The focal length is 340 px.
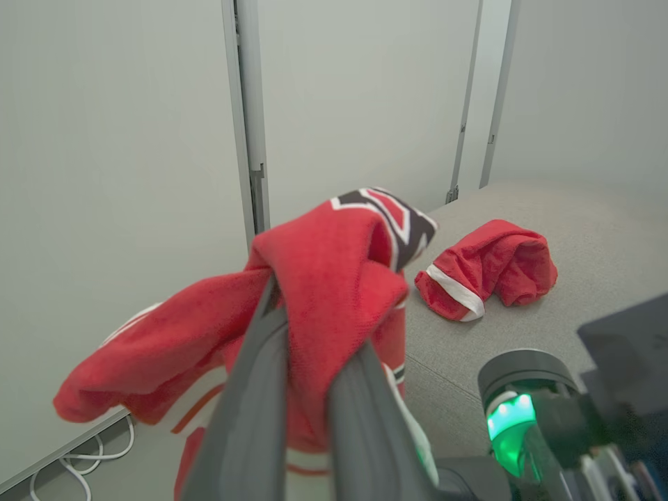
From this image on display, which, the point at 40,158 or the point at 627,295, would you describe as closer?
the point at 40,158

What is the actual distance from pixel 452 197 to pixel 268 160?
109.1 cm

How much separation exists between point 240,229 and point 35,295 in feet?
1.268

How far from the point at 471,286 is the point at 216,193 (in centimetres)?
50.6

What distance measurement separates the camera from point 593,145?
1181 millimetres

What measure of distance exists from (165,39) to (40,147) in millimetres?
258

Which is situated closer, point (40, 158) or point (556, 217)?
point (40, 158)

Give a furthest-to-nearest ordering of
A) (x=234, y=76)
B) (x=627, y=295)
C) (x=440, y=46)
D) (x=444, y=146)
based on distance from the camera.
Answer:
(x=444, y=146) → (x=440, y=46) → (x=234, y=76) → (x=627, y=295)

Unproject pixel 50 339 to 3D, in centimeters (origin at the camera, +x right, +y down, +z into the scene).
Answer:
(-46.3, 14.6, 51.9)

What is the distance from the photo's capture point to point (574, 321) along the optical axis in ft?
1.543

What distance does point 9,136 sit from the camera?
1.340ft

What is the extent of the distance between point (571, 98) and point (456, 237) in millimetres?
887

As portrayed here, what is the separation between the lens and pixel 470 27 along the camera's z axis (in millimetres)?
1213

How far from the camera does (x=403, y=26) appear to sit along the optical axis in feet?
3.081

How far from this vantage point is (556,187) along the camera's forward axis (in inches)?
39.81

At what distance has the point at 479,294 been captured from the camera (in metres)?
0.453

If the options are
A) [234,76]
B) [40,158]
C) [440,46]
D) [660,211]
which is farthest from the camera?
[440,46]

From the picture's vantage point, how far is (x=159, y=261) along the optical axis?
629mm

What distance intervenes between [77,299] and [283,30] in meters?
0.642

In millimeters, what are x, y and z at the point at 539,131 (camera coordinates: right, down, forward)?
(764, -444, 1273)

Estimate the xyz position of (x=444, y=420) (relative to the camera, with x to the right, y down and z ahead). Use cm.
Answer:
(13.0, 20.2, 41.2)

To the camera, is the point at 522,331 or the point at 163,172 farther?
the point at 163,172

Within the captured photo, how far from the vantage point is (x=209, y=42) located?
58.0 centimetres
